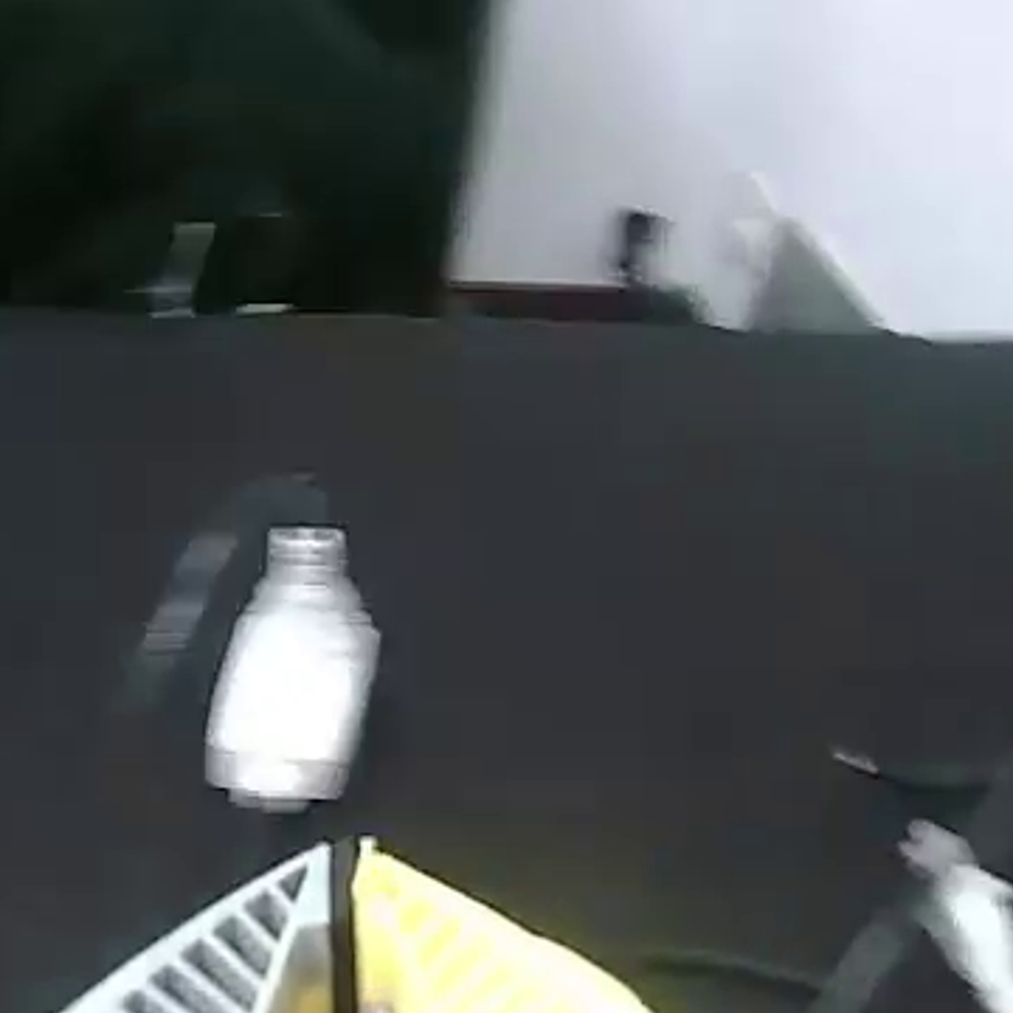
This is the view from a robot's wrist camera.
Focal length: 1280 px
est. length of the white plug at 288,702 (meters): 0.069
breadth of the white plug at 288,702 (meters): 0.037
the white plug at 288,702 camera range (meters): 0.312
